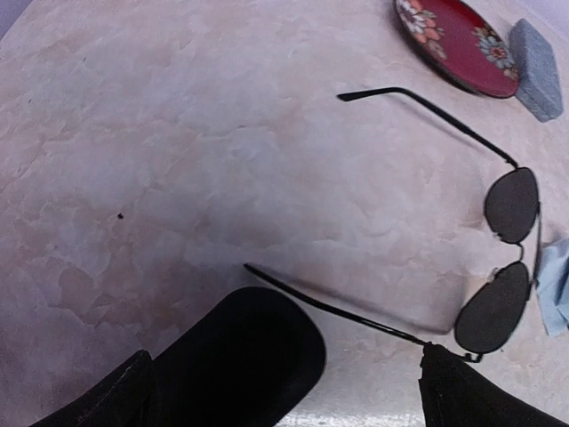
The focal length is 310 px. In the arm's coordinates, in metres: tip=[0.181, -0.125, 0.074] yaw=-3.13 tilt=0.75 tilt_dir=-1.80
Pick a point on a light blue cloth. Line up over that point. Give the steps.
Light blue cloth: pixel (554, 267)
Going straight down, the gripper lands at: (260, 342)
Offset right in the picture ≈ 0.257 m
Offset up in the picture ≈ 0.028 m
Picture right, in the arm's axes = (cos(yaw), sin(yaw)) = (cos(-3.13), sin(-3.13)) = (-1.000, -0.012)
Picture up, in the arm's axes = (-sin(yaw), cos(yaw)) = (0.012, -1.000)
Move = offset right · picture right + offset up · picture up = 0.257 · (-1.000, -0.012) + 0.028 · (0.012, -1.000) = (-0.257, -0.031) m
Goal = tip + move = (0.181, -0.125) + (-0.257, -0.031) = (-0.076, -0.156) m
Length of the move = √((-0.257)² + (-0.031)²) = 0.259 m
Lined up already (within 0.02 m)? 0.259 ≥ 0.02, so no
